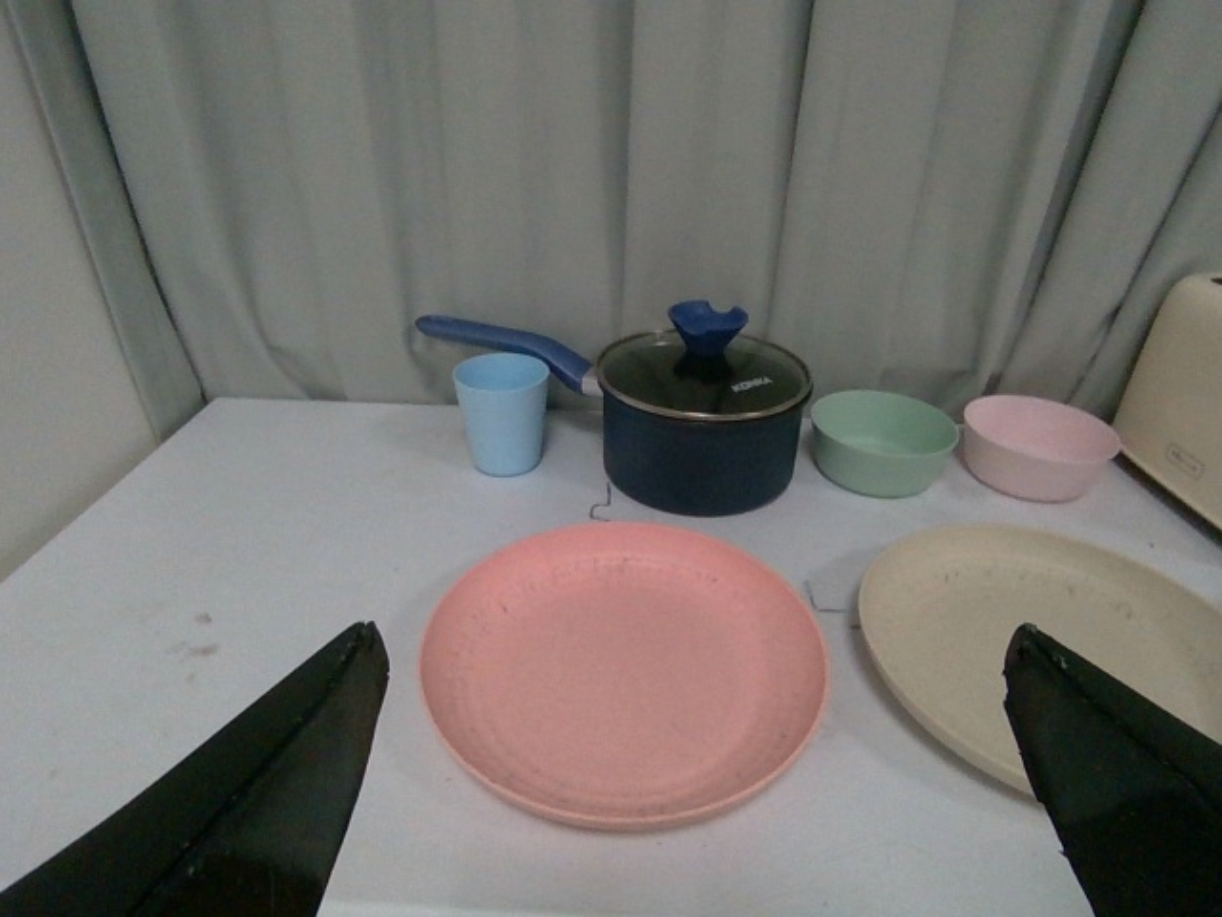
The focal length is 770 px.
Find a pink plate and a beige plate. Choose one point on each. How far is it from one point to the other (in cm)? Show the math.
Pink plate: at (625, 673), depth ≈ 43.9 cm
Beige plate: at (944, 600), depth ≈ 49.9 cm
Difference in the image plane ≈ 21.3 cm
Depth difference = 49.9 - 43.9 = 6.0 cm
Straight-line distance = √(difference in the image plane² + depth difference²) = √(21.3² + 6.0²) = 22.1 cm
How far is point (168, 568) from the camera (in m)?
0.524
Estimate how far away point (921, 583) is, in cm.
50.5
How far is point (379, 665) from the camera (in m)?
0.100
